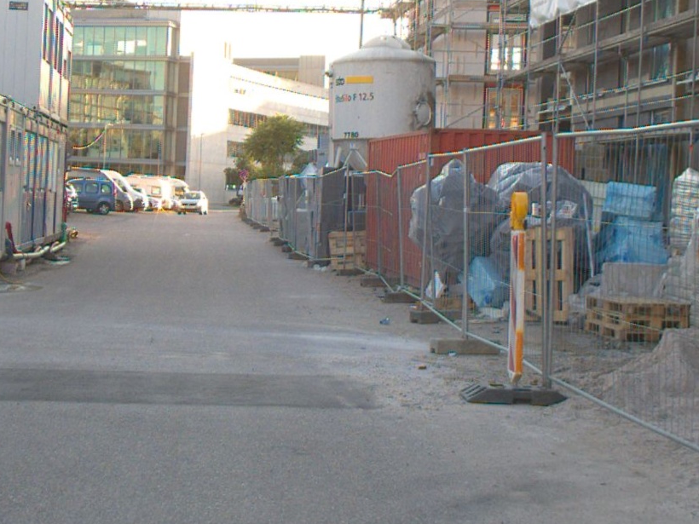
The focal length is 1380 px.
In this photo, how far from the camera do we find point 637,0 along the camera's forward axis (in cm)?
3210

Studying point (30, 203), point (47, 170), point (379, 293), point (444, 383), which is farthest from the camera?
point (47, 170)

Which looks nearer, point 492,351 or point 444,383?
point 444,383

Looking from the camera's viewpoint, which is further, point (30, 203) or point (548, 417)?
point (30, 203)

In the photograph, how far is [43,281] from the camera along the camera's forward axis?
23.9 m

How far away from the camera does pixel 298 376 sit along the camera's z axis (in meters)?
11.8

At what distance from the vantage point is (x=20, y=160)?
26.3 metres

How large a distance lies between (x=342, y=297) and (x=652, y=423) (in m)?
12.4

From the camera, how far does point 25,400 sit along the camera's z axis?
9.98 m

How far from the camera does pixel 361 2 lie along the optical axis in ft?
127

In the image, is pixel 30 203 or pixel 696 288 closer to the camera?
pixel 696 288

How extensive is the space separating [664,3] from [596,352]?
17.9 meters

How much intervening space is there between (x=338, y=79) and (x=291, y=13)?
20.1 feet

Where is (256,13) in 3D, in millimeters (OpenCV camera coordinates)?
(-2607, -6637, 38184)

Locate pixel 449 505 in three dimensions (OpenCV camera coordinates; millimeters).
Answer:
(494, 1160, 7032)

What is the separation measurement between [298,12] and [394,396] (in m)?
28.7

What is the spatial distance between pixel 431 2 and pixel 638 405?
4557 cm

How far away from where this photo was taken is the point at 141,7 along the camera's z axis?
37.7 metres

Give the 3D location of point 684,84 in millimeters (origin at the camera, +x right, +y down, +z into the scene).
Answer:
(6941, -3545, 29263)

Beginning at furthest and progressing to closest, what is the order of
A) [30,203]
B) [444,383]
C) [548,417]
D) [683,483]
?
[30,203], [444,383], [548,417], [683,483]

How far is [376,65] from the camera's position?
106ft

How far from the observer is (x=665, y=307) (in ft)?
54.2

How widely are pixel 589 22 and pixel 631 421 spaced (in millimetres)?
25876
